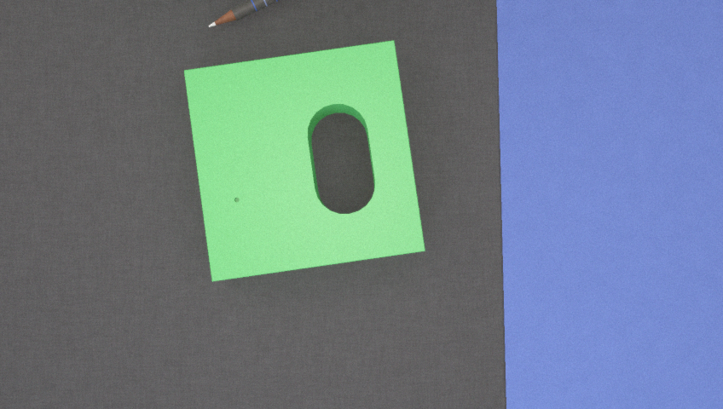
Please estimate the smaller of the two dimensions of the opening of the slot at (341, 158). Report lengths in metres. About 0.05 meters
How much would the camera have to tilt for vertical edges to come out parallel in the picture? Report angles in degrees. About 88°
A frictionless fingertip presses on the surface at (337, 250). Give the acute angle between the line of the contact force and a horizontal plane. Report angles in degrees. About 90°
